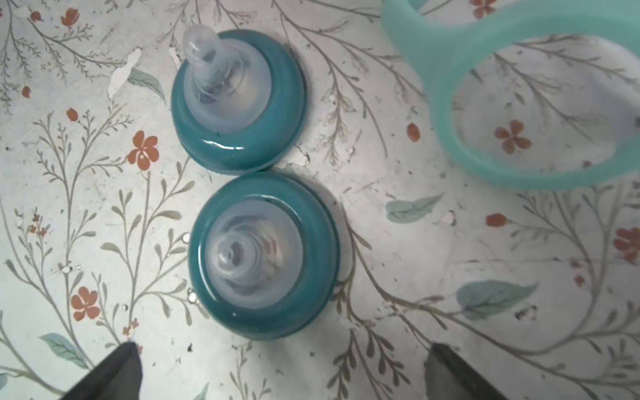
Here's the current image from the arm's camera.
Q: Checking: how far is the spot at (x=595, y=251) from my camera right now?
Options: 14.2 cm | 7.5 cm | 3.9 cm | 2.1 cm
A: 14.2 cm
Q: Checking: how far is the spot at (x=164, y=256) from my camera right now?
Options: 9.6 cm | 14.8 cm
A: 14.8 cm
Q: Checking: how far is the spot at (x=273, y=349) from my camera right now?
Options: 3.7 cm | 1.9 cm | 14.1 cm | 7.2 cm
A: 14.1 cm
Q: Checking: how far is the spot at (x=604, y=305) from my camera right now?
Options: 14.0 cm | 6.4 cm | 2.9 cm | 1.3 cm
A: 14.0 cm
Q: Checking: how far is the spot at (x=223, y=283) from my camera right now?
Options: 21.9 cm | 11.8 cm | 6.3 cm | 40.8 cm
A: 11.8 cm
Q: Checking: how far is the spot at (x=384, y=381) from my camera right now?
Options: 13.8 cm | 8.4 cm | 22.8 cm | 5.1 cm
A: 13.8 cm
